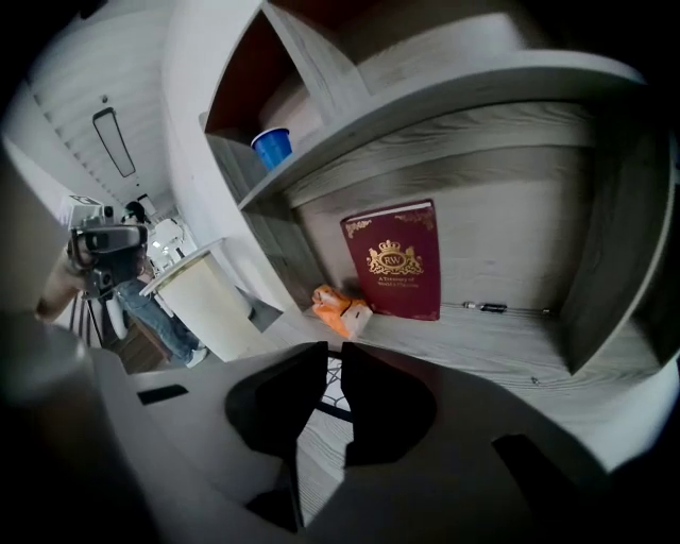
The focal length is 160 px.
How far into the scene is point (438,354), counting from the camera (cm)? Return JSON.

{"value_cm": 22.5}

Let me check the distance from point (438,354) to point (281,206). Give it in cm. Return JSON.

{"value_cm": 49.1}

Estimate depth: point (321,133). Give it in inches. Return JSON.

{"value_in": 5.1}

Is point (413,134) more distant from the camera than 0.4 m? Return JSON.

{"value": false}

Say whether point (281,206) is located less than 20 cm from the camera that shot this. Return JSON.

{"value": false}

